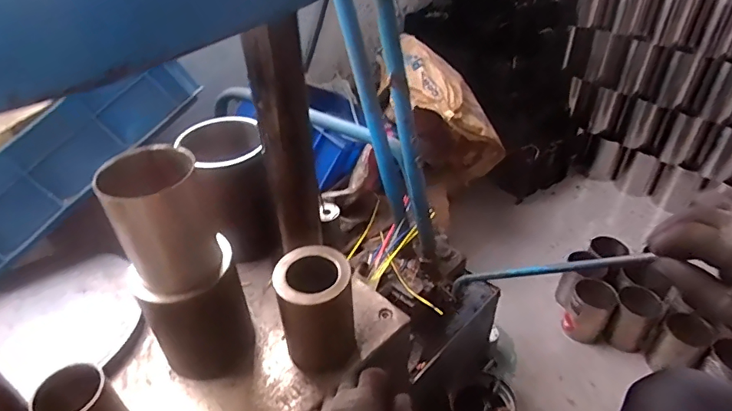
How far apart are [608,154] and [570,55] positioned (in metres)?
0.35

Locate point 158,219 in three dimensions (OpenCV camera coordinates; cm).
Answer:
(-19.9, 1.4, 45.2)

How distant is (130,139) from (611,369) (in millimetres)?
1085

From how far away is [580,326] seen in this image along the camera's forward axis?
1085mm

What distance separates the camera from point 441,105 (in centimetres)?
113.8

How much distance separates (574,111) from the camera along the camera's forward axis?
1.58 meters

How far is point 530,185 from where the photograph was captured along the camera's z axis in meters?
1.55

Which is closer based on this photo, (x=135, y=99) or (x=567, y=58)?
(x=135, y=99)

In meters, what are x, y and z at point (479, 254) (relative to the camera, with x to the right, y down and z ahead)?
(0.335, 0.146, 1.392)

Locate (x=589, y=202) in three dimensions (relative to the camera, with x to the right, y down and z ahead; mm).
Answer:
(748, -12, 1574)

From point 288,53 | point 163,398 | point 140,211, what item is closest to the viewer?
point 140,211

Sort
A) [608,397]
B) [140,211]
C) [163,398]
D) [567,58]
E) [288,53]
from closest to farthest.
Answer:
[140,211]
[288,53]
[163,398]
[608,397]
[567,58]

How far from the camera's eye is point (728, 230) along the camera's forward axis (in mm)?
382

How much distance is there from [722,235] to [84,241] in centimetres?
80.1

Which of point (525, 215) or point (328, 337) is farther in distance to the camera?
point (525, 215)

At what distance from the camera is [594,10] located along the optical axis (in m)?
1.44

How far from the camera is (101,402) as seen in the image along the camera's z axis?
49.6 centimetres

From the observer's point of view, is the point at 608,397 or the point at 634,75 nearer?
the point at 608,397

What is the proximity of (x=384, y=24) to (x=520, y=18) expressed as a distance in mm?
1037

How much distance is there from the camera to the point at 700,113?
1374 mm

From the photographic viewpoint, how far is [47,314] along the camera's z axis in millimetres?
646

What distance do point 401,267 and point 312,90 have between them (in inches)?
24.10

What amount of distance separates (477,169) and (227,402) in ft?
3.01
